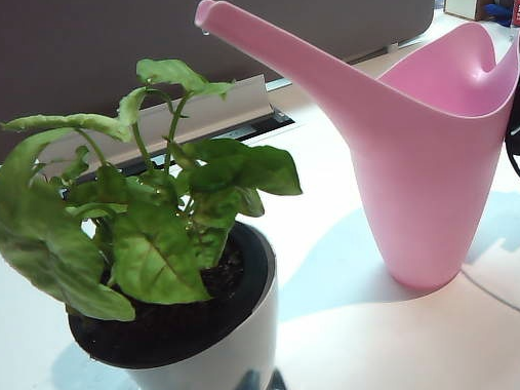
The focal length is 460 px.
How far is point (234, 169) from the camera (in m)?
0.263
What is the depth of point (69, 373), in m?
0.417
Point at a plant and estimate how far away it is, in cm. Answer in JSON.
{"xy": [162, 224], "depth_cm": 22.8}
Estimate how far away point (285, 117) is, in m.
0.785
